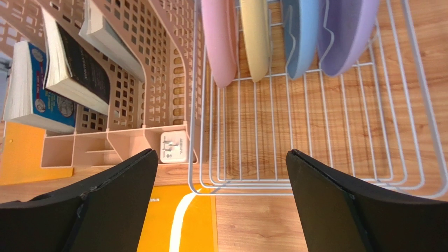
**Question:** what depth is the dish rack @ (327, 186) at
Use cm. Tell me briefly.
**Answer:** 8.9 cm from the camera.

**Question:** The dish rack @ (327, 186), relative to the gripper: left side or right side? Tell me briefly.
**Answer:** Confirmed: right.

